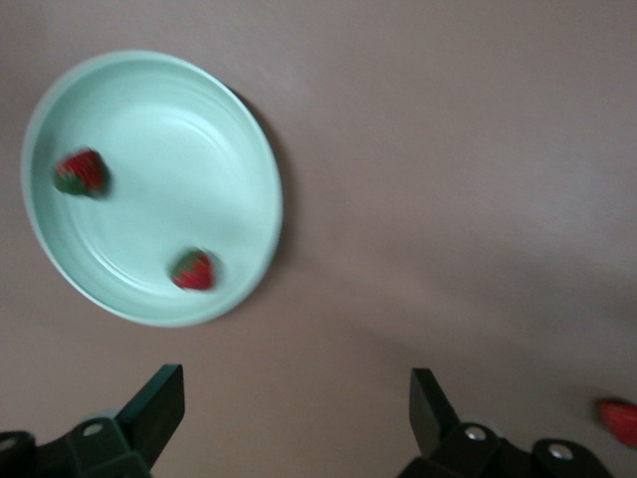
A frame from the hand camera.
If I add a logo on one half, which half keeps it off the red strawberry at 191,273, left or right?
right
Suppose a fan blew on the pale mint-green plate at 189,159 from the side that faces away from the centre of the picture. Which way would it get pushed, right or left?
right
